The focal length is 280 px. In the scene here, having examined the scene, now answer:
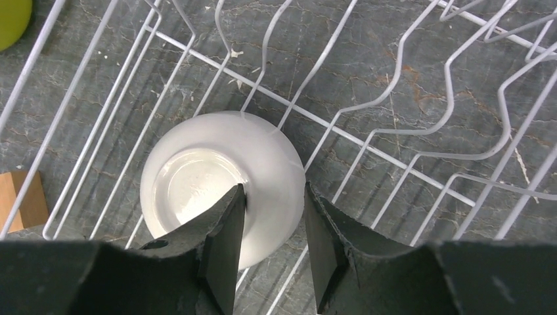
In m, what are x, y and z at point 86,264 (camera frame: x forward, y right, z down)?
(0.032, -0.022, 0.012)

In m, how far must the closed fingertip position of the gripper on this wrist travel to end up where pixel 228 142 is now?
0.037

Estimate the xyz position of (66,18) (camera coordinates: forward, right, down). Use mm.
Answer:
(253, -189, -127)

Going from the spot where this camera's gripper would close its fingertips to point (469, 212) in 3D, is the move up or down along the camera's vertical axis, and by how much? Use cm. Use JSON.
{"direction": "down", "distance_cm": 2.4}

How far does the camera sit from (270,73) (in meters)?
0.230

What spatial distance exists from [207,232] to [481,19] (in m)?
0.246

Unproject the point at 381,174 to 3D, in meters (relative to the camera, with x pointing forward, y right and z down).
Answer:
(0.219, 0.081, 0.013)

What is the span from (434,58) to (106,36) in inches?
10.80

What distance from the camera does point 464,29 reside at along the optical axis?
210 millimetres

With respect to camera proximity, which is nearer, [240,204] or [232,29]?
[240,204]

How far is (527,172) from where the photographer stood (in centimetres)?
20.6

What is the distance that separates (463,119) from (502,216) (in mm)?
77

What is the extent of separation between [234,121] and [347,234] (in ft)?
0.350

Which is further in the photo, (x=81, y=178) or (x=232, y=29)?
(x=81, y=178)

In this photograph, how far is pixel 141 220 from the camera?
0.223 m

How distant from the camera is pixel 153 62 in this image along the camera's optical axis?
243mm

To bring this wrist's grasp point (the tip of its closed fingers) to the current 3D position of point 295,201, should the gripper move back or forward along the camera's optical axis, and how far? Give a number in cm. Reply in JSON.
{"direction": "forward", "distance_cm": 2.1}

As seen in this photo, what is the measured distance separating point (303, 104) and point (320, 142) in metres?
0.039

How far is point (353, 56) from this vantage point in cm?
22.1

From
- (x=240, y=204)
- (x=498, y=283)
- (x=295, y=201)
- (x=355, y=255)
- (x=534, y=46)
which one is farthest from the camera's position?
(x=534, y=46)

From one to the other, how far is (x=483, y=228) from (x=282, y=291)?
16.1cm

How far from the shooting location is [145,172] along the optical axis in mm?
171

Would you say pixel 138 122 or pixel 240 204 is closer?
pixel 240 204

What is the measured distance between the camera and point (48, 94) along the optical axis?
0.257m

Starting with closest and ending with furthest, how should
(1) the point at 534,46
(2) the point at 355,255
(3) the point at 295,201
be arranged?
(2) the point at 355,255
(3) the point at 295,201
(1) the point at 534,46

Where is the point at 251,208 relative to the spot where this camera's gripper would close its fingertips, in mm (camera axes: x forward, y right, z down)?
(7, -13, 11)

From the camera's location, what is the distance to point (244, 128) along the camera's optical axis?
0.542 ft
